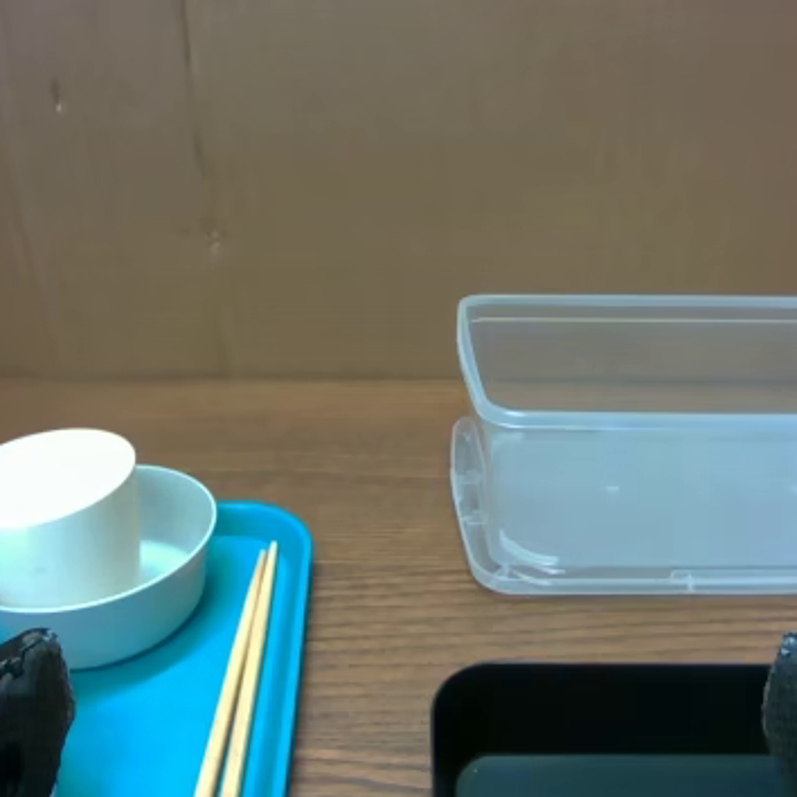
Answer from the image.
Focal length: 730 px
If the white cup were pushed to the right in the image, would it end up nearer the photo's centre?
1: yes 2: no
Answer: 1
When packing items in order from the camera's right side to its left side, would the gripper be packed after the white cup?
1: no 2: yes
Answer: 1
